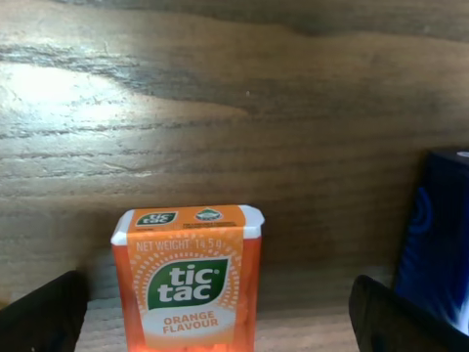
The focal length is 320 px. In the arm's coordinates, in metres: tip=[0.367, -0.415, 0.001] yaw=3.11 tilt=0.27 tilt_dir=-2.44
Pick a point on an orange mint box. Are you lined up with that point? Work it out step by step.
Orange mint box: pixel (190, 285)
Spot straight below the gripper: (211, 294)
Error right in the picture ≈ -0.007 m
Error up in the picture ≈ 0.012 m
Picture right, in the arm's axes = (cos(yaw), sin(yaw)) = (cos(3.11), sin(3.11)) = (-1.000, 0.032)
Picture up, in the arm's axes = (-sin(yaw), cos(yaw)) = (-0.032, -1.000)
Move = error right × picture right + error up × picture up = -0.007 × (-1.000, 0.032) + 0.012 × (-0.032, -1.000) = (0.007, -0.012) m
Target = tip + move = (0.367, -0.415) + (0.007, -0.012) = (0.374, -0.427) m
Distance to move = √(0.007² + (-0.012)²) = 0.014 m
Lined up (within 0.02 m)? 0.014 < 0.02, so yes
